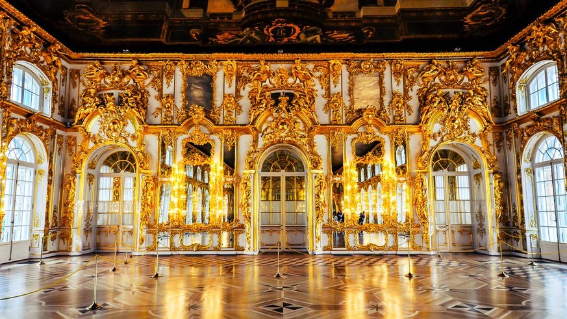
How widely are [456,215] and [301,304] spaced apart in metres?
8.89

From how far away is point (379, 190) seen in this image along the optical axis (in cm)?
1223

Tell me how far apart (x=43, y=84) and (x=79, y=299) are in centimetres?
844

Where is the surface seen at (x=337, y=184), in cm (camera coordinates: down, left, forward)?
(81, -176, 1223)

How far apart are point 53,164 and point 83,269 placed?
435cm

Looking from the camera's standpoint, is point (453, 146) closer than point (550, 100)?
No

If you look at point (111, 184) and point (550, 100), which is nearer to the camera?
point (550, 100)

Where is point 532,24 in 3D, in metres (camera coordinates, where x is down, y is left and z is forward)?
(-3.83, -7.08, 10.63)

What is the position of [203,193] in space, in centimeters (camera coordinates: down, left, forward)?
(111, 258, 1212)

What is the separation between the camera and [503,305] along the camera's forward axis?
18.8 ft

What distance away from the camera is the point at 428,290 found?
22.1 ft

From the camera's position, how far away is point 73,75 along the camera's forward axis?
41.6ft

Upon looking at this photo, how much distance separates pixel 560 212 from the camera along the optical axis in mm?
10312

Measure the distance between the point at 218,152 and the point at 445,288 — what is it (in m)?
7.90

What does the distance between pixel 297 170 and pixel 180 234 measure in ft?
14.2

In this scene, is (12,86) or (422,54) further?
(422,54)

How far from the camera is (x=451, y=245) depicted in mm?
12586

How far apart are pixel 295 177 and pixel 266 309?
24.4 ft

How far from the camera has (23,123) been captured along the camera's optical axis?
10.4m

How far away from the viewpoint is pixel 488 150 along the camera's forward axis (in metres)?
12.3

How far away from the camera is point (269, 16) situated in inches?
425
